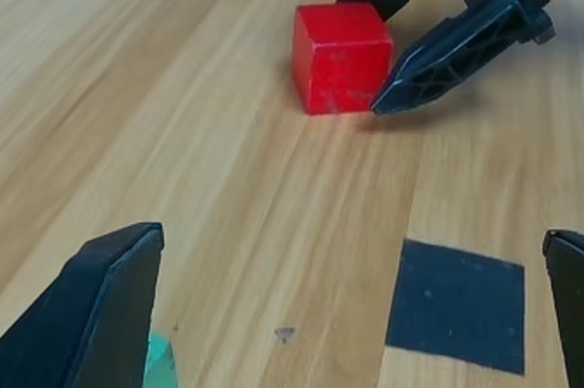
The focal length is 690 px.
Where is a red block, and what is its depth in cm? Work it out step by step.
Position in the image: (341, 40)
Edge pixels: (342, 4), (342, 111)
Size in pixels = 111 − 4 = 107 px
Physical size ≈ 5.2 cm
Depth = focal length × physical size / size in pixels = 690 × 5.2 / 107 = 33.5 cm
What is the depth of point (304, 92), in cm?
33.1
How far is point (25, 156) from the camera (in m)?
0.299
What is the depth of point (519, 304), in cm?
25.5
